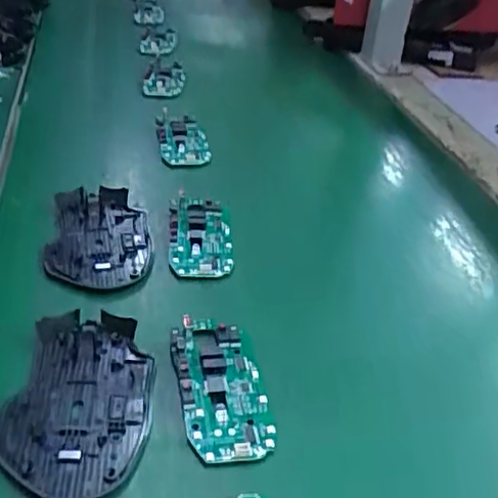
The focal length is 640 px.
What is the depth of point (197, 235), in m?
0.458
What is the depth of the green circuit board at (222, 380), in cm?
34.0
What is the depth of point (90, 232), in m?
0.449
